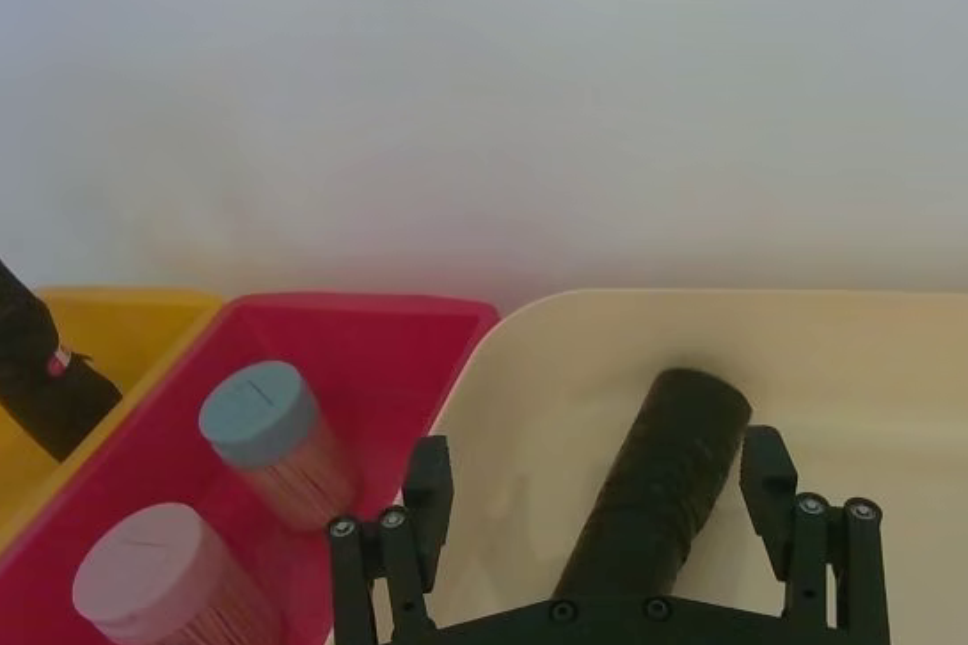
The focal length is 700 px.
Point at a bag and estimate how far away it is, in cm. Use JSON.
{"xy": [661, 482], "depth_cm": 29.5}
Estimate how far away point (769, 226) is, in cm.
36.0
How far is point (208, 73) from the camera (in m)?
0.40
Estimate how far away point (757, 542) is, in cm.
31.0
